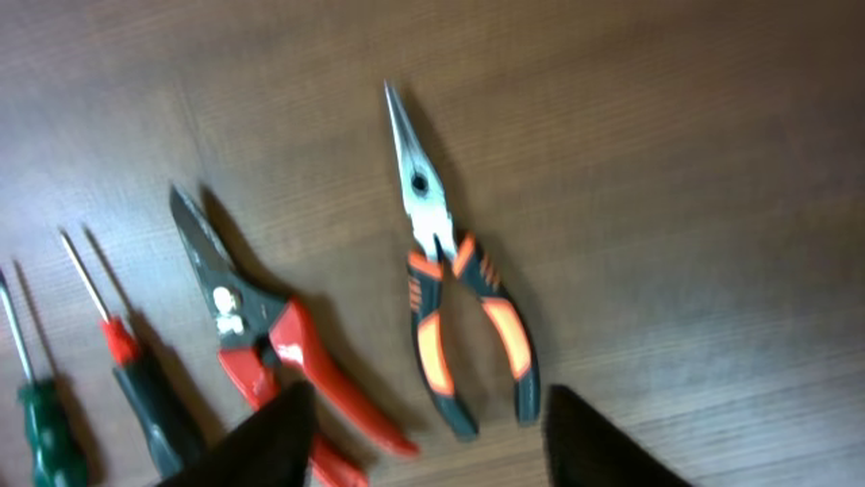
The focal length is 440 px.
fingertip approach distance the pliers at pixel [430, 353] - 9 centimetres
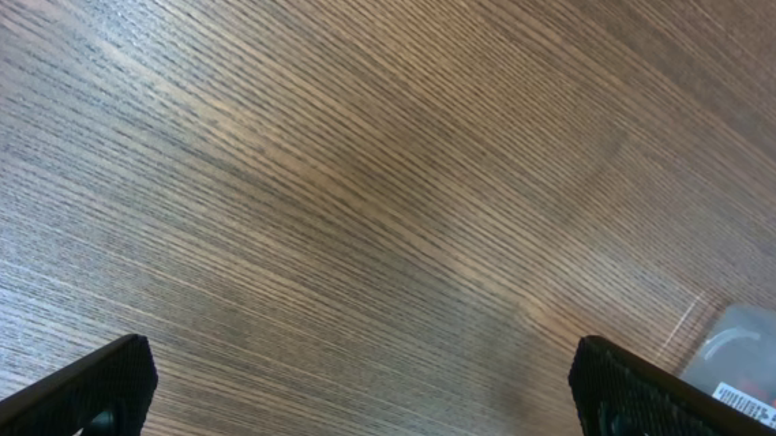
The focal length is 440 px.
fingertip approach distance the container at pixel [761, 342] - 11 centimetres
